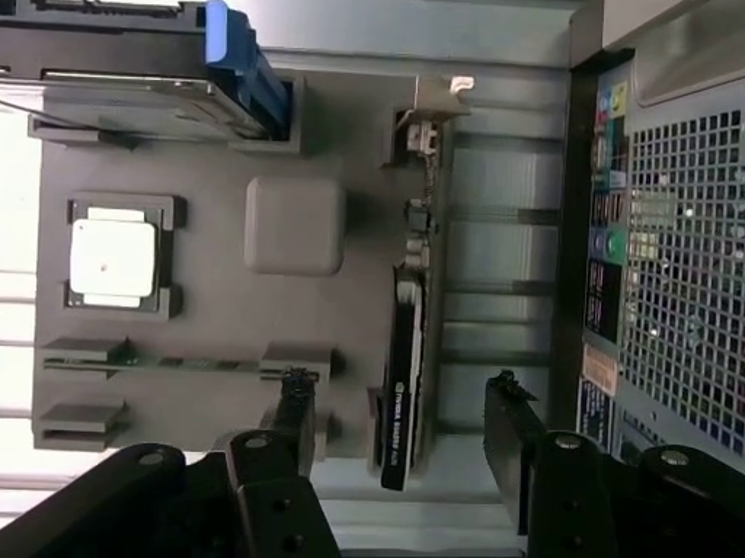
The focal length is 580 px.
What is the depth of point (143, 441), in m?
0.306
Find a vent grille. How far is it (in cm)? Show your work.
Pixel: (694, 205)
Endpoints: (685, 418), (699, 117)
Apparent size = √((699 - 685)² + (418 - 117)²) = 301 px
True size ≈ 11.2 cm
Depth = focal length · true size / apparent size = 580 · 11.2 / 301 = 21.6 cm
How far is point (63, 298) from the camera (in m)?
0.289
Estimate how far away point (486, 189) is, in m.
0.316
